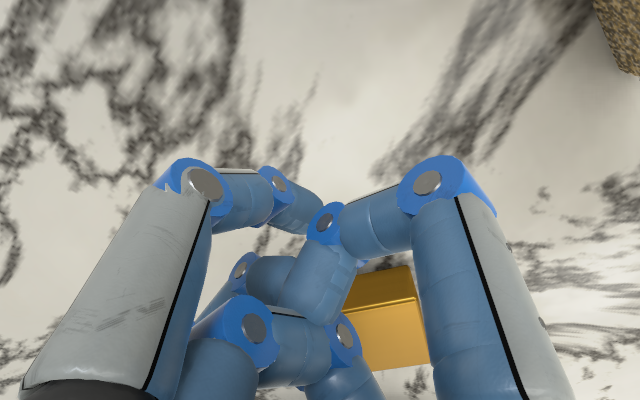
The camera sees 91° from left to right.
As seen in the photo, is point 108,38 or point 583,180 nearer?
point 108,38

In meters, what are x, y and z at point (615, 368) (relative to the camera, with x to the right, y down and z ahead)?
(0.341, 0.195, 0.364)

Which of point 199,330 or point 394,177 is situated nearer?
point 199,330

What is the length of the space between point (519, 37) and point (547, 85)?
0.04 metres

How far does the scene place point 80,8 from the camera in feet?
0.55

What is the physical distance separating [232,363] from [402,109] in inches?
6.93

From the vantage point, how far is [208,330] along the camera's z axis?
0.06 metres

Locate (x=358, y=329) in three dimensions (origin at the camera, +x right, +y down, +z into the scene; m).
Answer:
(0.032, 0.108, 0.264)

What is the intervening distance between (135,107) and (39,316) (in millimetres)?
279

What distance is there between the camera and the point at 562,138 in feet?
0.67

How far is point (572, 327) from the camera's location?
0.32 meters

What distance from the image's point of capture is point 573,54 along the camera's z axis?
0.578 ft

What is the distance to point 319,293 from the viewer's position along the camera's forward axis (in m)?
0.09

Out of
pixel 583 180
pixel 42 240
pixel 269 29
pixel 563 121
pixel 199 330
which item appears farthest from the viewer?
pixel 42 240

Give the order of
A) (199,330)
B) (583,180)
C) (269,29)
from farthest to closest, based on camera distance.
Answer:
(583,180)
(269,29)
(199,330)

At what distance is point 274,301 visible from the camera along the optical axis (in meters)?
0.10

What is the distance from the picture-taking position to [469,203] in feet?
0.21

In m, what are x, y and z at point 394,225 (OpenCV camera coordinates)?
(0.018, 0.006, 0.078)

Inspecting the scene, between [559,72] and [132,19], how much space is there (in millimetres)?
240

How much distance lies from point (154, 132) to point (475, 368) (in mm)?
219

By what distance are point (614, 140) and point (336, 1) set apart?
0.650ft

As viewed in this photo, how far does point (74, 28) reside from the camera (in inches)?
6.80
